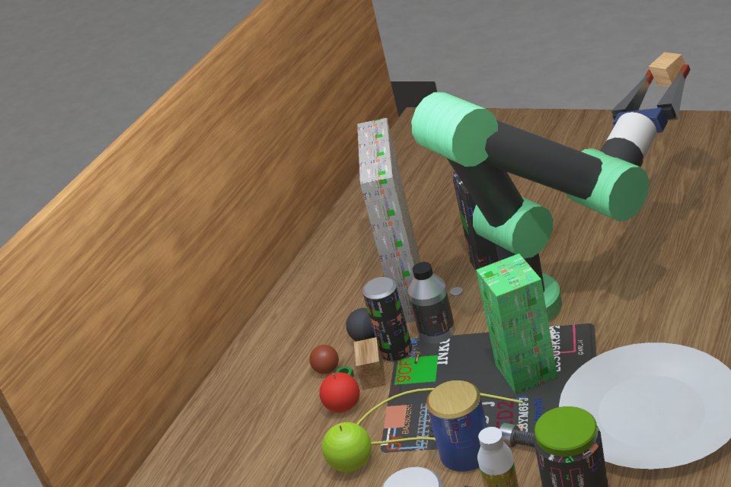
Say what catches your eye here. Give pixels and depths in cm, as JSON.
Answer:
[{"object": "box", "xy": [387, 207], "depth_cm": 173.5}]

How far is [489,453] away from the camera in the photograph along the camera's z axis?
143.9 cm

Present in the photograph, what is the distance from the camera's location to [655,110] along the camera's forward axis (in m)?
1.72

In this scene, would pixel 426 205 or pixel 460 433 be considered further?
pixel 426 205

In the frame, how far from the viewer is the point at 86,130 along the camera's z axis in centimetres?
452.1

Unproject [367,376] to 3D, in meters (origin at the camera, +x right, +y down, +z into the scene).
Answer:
(0.003, 0.204, 1.735)

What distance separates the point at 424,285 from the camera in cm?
175.3

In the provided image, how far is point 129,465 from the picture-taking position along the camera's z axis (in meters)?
1.74

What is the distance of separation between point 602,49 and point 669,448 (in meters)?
2.82

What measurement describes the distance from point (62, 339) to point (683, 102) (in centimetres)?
261.9

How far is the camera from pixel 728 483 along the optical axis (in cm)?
144.7

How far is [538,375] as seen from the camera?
1660 mm

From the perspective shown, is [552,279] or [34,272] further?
[552,279]

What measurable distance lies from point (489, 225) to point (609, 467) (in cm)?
40.8

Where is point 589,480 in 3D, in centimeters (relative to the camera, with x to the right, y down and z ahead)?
(28.2, 29.8, 142.5)

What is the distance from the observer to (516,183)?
213.7cm

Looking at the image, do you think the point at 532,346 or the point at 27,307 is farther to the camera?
the point at 532,346

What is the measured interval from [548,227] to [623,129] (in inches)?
7.19
